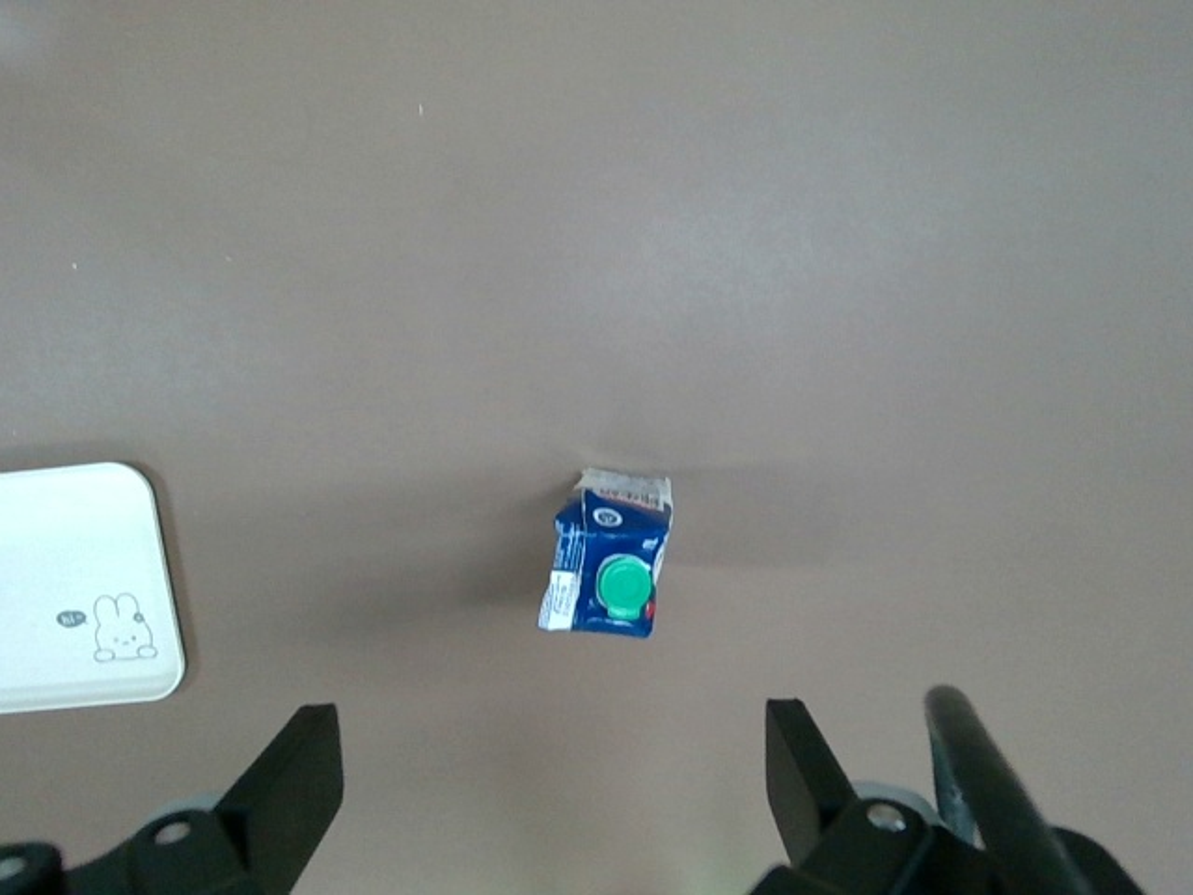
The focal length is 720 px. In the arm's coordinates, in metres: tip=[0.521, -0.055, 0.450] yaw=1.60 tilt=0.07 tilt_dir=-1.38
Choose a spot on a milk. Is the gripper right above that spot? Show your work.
Milk: at (612, 558)
Spot straight below the gripper: (619, 453)
Error right in the image ≈ 0.002 m
Error up in the image ≈ -0.035 m
Image right, in the arm's axes = (cos(yaw), sin(yaw)) = (cos(1.60), sin(1.60)) = (-0.029, 1.000)
Image up, in the arm's axes = (-sin(yaw), cos(yaw)) = (-1.000, -0.029)
Move = error right × image right + error up × image up = 0.002 × (-0.029, 1.000) + (-0.035) × (-1.000, -0.029) = (0.035, 0.003) m
New position = tip + move = (0.521, -0.055) + (0.035, 0.003) = (0.556, -0.052) m
Distance to move = √(0.035² + 0.003²) = 0.035 m
Lined up (within 0.02 m)? 0.035 ≥ 0.02, so no
